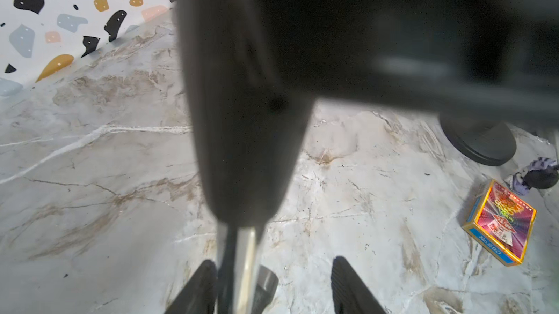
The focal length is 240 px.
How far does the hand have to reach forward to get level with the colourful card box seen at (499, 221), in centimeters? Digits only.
15.7
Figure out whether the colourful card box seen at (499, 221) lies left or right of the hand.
right
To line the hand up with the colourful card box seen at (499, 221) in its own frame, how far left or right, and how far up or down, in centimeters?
right: 28.6, then down: 13.5
